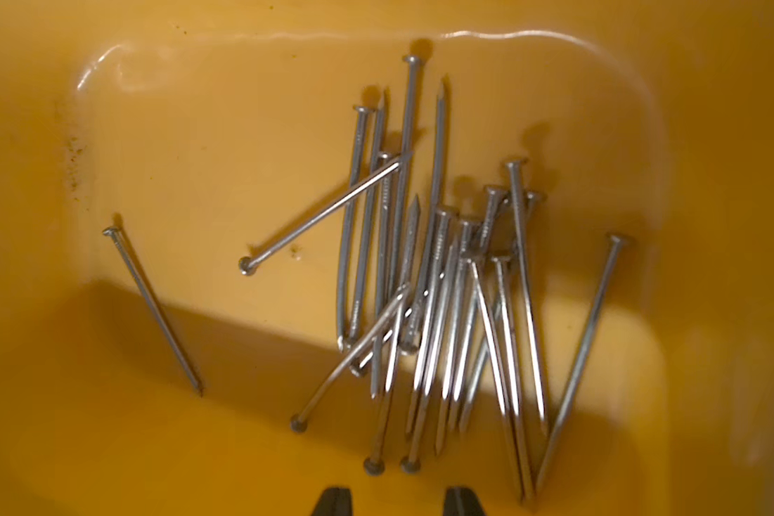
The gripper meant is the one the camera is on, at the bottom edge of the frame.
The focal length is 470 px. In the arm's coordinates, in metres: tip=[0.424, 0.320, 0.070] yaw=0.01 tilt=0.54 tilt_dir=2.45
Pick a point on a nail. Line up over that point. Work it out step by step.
Nail: pixel (113, 233)
Going straight down, the gripper lands at: (468, 402)
Error right in the picture ≈ -0.148 m
Error up in the picture ≈ 0.040 m
Picture right, in the arm's axes = (cos(yaw), sin(yaw)) = (cos(0.01), sin(0.01)) = (1.000, 0.010)
Picture up, in the arm's axes = (-sin(yaw), cos(yaw)) = (-0.010, 1.000)
Move = error right × picture right + error up × picture up = -0.148 × (1.000, 0.010) + 0.040 × (-0.010, 1.000) = (-0.148, 0.039) m
Goal = tip + move = (0.424, 0.320) + (-0.148, 0.039) = (0.276, 0.359) m
Distance to move = √((-0.148)² + 0.039²) = 0.153 m
Lined up before the move (within 0.02 m)? 0.153 ≥ 0.02, so no
